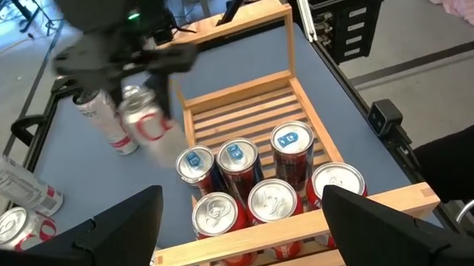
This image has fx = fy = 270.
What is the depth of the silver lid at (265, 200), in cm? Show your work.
Physical span ≈ 5.3 cm
Opposite edges: (248, 200), (297, 200)
Apparent span = 297 - 248 = 49 px
Distance = focal length × physical span / apparent span = 270 × 5.3 / 49 = 29.2 cm
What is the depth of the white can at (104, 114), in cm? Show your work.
Physical span ≈ 15.4 cm
Opposite edges: (84, 92), (135, 149)
Apparent span = √((135 - 84)² + (149 - 92)²) = 76 px
Distance = focal length × physical span / apparent span = 270 × 15.4 / 76 = 54.7 cm
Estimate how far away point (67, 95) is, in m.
0.827
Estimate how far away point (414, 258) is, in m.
0.062
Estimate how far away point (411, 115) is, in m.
1.547
